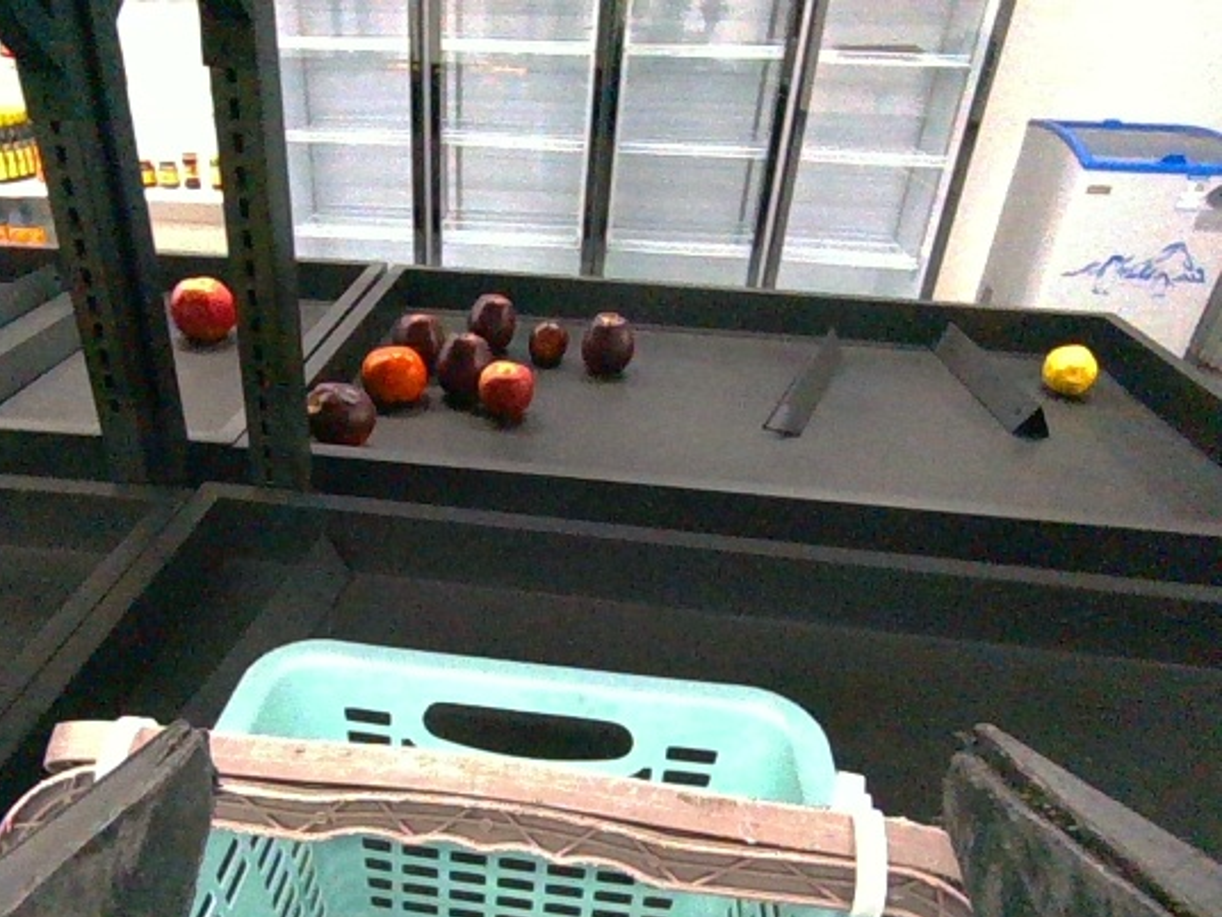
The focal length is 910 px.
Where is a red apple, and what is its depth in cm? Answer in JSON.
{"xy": [504, 388], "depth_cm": 128.1}
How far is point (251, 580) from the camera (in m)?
0.879
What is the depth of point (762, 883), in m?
0.240
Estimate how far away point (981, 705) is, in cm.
75.8
